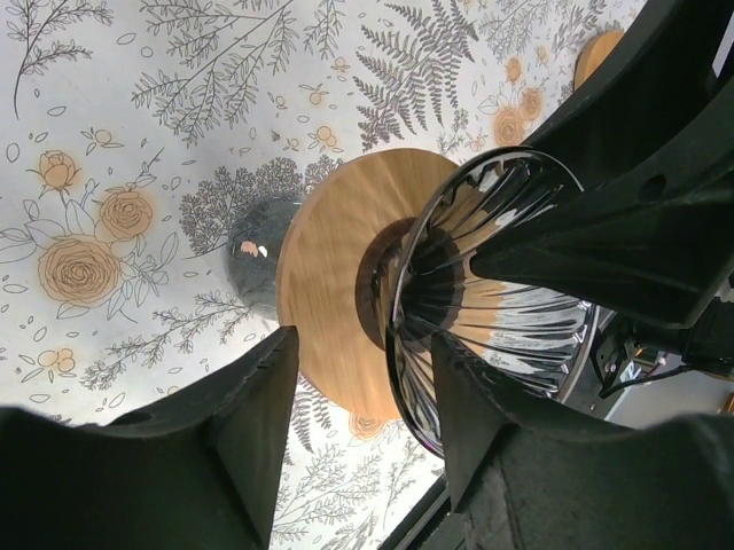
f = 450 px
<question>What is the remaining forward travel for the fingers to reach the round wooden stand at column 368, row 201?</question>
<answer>About 6 centimeters.</answer>
